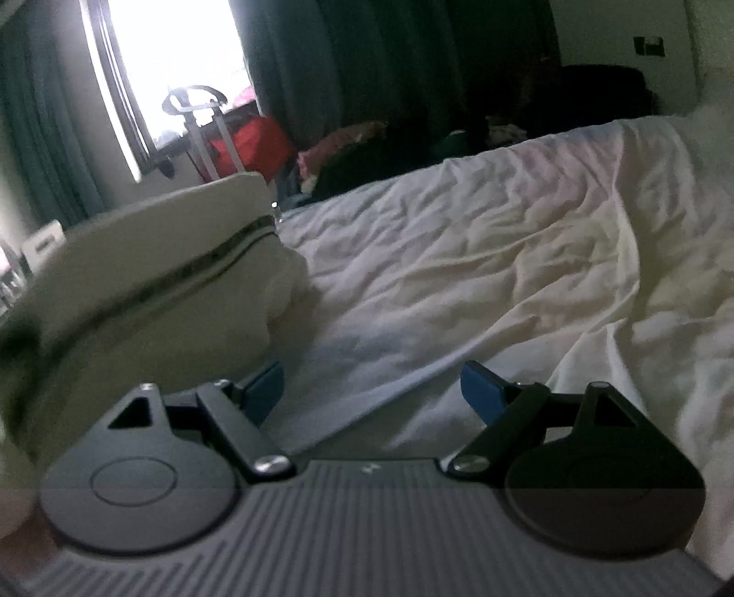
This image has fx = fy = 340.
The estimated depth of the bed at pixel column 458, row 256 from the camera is 35.0 centimetres.
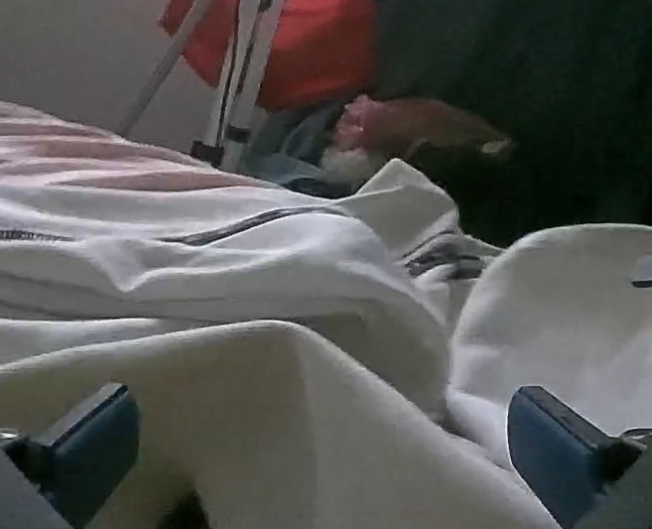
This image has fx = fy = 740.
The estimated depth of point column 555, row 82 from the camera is 164.7 centimetres.
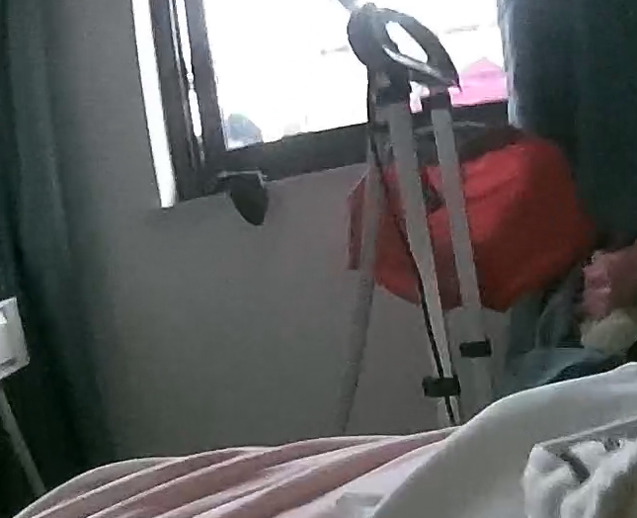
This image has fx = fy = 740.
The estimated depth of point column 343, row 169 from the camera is 161.7 centimetres.
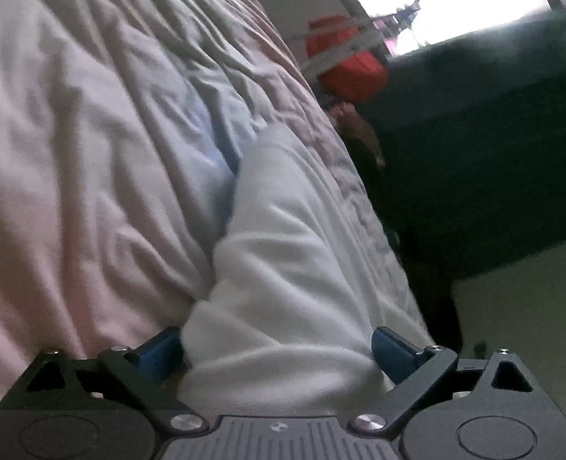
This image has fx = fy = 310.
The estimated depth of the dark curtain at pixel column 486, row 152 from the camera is 144.7 centimetres.
